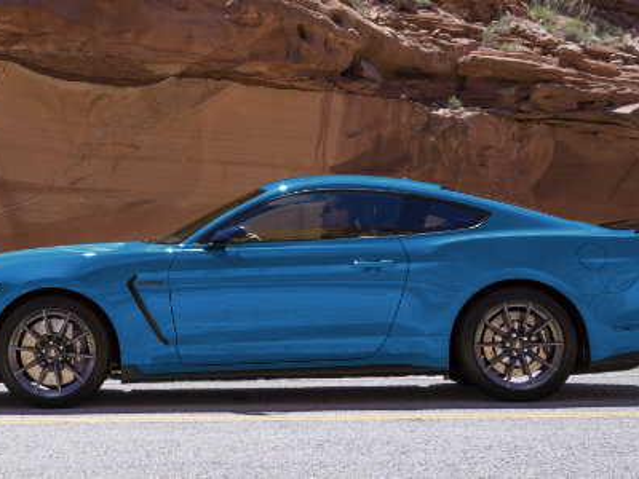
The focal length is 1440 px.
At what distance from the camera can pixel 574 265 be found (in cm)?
772

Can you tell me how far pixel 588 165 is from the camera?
64.9 feet

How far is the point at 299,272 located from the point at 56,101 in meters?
10.1

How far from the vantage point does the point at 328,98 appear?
715 inches

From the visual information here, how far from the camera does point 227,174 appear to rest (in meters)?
17.4

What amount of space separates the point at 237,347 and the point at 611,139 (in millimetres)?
13390

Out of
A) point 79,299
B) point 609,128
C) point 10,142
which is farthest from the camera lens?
point 609,128

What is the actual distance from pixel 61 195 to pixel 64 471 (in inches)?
464

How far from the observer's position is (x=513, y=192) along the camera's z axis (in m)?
19.2

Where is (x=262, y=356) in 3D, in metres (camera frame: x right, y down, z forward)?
(-0.29, 0.60, 7.34)

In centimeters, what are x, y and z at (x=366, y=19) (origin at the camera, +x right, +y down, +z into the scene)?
(62, -292, 1918)

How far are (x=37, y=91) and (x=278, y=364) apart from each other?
10.2 metres

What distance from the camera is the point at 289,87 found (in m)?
18.0

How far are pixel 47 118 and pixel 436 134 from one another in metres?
5.17

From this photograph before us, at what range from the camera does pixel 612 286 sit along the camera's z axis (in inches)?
305

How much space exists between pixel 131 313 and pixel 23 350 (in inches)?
22.9

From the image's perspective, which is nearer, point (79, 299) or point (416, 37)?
point (79, 299)

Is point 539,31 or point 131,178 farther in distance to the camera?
point 539,31

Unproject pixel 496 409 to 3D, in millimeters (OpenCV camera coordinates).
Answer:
(874, 846, 7220)

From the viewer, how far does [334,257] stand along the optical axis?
7.48m

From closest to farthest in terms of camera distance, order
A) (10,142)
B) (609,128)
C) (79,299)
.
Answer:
1. (79,299)
2. (10,142)
3. (609,128)

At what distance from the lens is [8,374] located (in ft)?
23.5

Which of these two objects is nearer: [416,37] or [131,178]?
[131,178]
